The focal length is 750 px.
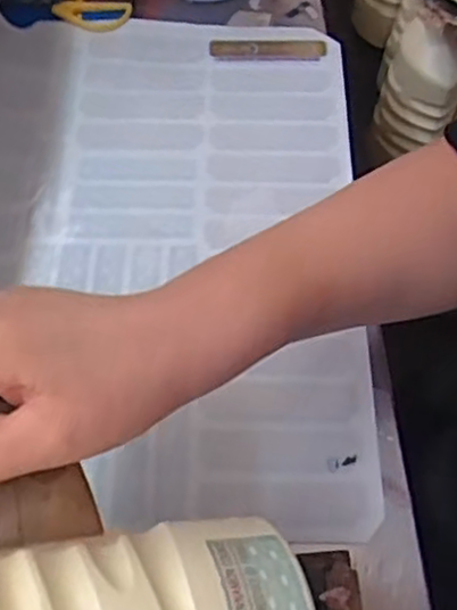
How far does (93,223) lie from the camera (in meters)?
0.52

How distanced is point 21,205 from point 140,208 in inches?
3.36

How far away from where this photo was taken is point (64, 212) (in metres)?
0.52

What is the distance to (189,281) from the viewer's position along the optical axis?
0.33 metres

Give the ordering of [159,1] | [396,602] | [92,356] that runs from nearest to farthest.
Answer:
[92,356] → [396,602] → [159,1]

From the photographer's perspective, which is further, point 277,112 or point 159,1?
point 159,1

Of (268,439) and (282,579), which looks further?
(268,439)

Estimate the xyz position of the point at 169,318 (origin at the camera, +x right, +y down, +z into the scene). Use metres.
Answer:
(-0.023, 0.005, 0.300)

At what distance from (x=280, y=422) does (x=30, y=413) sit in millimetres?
201

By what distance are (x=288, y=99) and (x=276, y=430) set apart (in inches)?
10.20

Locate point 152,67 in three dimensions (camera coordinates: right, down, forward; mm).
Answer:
(-60, -187, 576)

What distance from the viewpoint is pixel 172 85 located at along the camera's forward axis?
57.1 centimetres

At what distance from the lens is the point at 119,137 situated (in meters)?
0.55

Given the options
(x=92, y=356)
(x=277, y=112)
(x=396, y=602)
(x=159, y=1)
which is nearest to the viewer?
(x=92, y=356)

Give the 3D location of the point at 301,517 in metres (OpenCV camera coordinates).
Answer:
(0.040, 0.115, 0.426)

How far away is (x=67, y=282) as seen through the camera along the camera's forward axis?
502 millimetres

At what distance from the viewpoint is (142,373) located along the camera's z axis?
293mm

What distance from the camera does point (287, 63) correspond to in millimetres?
580

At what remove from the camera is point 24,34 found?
587mm

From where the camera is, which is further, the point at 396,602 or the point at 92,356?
the point at 396,602

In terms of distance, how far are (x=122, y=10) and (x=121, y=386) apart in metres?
0.41

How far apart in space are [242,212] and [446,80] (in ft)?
0.94

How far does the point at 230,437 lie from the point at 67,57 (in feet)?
1.08
